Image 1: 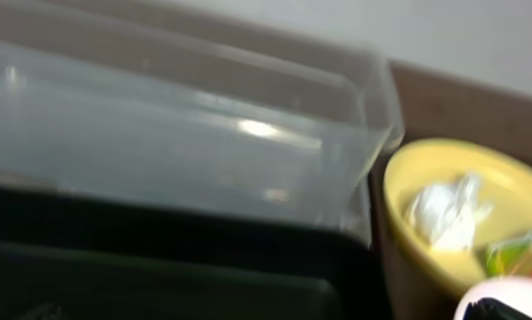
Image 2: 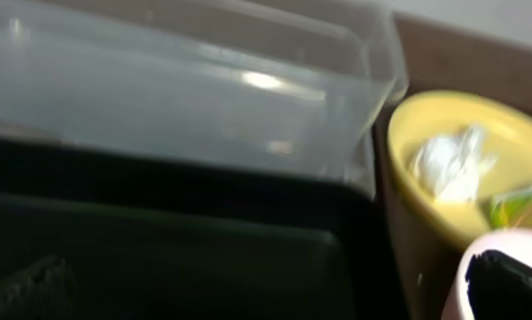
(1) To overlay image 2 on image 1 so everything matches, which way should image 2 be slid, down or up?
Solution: Down.
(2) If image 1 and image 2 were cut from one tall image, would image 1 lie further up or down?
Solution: Up.
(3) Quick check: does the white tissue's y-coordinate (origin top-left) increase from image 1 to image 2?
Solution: No.
